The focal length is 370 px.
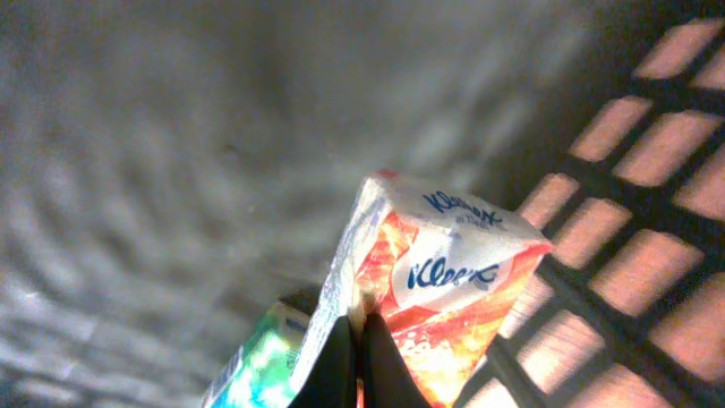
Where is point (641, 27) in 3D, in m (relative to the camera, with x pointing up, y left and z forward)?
(0.069, -0.108, 0.141)

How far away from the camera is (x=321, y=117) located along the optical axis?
0.15 m

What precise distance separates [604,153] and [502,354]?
3.32 inches

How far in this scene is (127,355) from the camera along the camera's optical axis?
0.19m

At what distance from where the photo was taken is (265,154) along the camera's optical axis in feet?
0.51

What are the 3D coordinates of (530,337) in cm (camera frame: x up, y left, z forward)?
(-4.7, -6.0, 13.1)

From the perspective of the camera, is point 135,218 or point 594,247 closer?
point 594,247

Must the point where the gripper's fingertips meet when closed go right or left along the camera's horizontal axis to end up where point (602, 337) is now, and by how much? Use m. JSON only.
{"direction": "right", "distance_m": 0.075}

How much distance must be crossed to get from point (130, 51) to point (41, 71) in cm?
3.3

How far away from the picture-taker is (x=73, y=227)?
0.16m

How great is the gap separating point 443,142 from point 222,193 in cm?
9.8

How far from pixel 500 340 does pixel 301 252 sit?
93mm

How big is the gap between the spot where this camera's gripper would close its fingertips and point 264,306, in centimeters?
10.4

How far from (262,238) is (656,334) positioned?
0.481 feet

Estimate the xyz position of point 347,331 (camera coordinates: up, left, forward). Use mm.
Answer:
(-28, 4, 82)

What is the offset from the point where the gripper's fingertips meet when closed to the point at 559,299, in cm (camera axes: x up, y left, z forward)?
(0.0, -7.0, 3.3)

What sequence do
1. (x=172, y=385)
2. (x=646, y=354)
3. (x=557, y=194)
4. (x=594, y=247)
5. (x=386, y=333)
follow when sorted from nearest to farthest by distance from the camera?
1. (x=386, y=333)
2. (x=646, y=354)
3. (x=594, y=247)
4. (x=557, y=194)
5. (x=172, y=385)

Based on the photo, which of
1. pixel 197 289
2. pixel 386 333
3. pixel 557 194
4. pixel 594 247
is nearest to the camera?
pixel 386 333

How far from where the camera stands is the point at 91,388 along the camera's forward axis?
193 mm

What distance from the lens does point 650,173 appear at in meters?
0.12

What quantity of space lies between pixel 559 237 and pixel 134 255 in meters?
0.18

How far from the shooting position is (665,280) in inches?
4.13

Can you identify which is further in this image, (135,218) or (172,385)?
(172,385)

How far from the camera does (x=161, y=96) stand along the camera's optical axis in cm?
14.0

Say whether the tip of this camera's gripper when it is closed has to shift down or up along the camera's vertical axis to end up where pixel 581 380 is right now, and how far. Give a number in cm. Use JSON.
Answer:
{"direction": "down", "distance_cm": 2.0}

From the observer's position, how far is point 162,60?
13.5 centimetres

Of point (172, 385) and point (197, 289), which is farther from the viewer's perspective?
point (172, 385)
